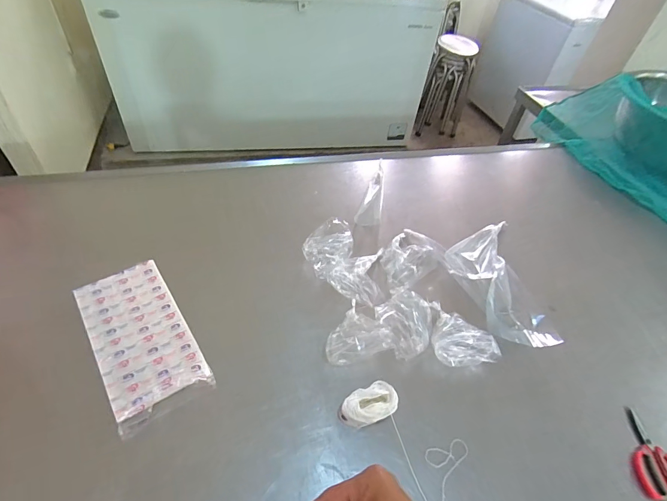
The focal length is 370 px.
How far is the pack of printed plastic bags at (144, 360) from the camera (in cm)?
68.7
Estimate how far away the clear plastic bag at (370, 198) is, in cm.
104.9
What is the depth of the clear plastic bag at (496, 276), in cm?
84.3
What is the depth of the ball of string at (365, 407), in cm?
62.0
